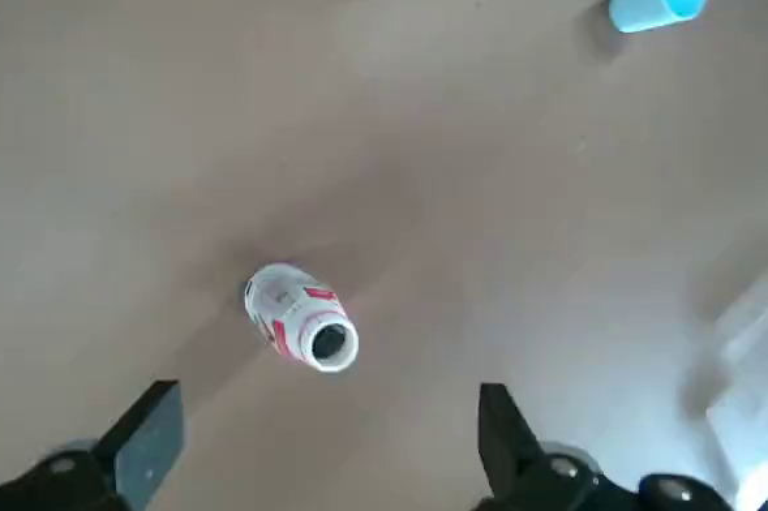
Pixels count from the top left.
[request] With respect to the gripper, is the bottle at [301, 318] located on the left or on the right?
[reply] left
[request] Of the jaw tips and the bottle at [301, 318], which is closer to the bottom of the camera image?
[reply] The jaw tips are closer to the bottom edge than the bottle at [301, 318].
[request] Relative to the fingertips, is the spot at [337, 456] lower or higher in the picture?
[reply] In the picture, the spot at [337, 456] appears lower than the fingertips.
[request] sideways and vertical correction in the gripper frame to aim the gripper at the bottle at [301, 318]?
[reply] Go 0.036 meters left and 0.039 meters down.
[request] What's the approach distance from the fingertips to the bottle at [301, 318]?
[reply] 0.194 meters or so.
